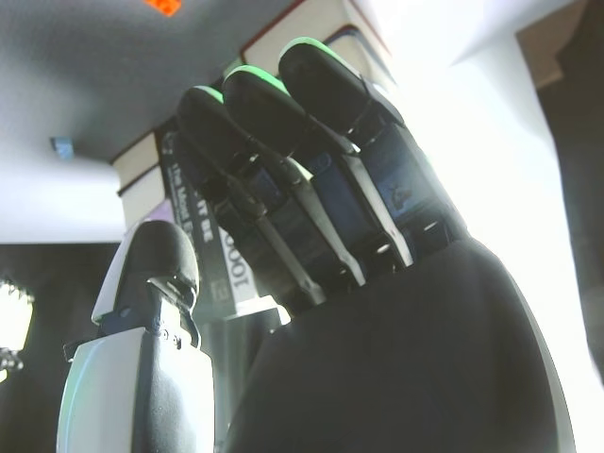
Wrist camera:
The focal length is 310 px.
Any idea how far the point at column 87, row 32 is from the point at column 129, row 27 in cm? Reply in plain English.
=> I'd say 2.8 centimetres.
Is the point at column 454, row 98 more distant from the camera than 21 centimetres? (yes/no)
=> yes
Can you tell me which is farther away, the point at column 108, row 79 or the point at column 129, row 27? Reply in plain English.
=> The point at column 108, row 79 is the farther one.
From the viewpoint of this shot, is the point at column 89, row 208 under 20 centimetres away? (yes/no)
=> no
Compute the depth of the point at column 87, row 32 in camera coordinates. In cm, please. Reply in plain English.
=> It's 20.8 centimetres away.
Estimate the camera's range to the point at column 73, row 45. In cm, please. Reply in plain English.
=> Close to 21.4 centimetres.
